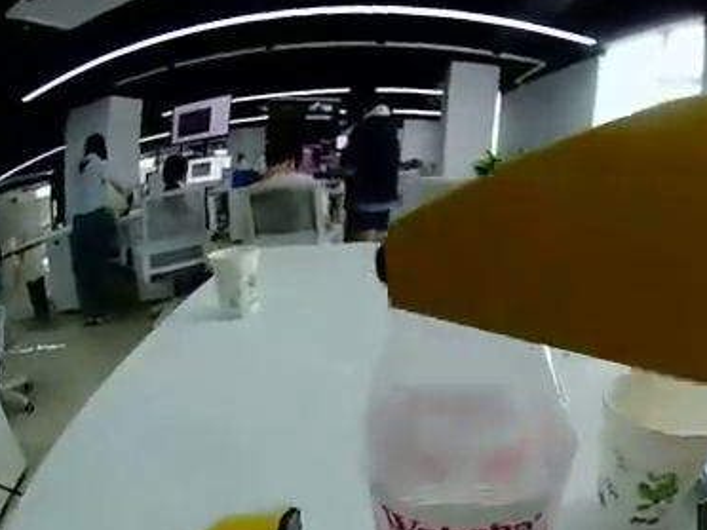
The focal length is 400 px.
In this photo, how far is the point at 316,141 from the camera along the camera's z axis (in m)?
3.18

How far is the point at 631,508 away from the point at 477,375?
6.40 inches

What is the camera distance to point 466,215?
7.3 cm

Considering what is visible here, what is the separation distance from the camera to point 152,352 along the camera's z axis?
43.9 centimetres

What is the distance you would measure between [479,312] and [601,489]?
0.18m

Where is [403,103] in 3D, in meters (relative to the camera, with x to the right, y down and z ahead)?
(0.592, -2.417, 5.673)

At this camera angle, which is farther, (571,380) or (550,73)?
(550,73)

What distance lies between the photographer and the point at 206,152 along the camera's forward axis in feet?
10.43

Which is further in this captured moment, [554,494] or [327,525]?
[327,525]

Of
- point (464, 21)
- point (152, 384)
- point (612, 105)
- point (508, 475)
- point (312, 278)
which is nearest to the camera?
point (508, 475)

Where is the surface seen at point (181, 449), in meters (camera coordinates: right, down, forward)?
(-0.141, 0.126, 0.265)

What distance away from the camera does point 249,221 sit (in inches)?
86.72

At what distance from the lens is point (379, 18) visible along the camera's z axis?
13.687 feet

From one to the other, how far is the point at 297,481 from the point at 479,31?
5.27 metres

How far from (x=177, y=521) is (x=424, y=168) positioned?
17.874 ft

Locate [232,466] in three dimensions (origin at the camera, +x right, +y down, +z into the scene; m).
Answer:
(-0.092, 0.129, 0.246)

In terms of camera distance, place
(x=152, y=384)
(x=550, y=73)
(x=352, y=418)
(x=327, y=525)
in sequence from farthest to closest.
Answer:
1. (x=550, y=73)
2. (x=152, y=384)
3. (x=352, y=418)
4. (x=327, y=525)

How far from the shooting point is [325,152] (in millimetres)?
3202

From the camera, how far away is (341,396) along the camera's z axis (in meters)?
0.32

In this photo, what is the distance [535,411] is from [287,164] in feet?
7.27

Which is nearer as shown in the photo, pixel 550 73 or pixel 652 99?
pixel 652 99

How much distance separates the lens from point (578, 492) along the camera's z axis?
0.599 feet

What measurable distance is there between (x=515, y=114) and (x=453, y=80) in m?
1.42
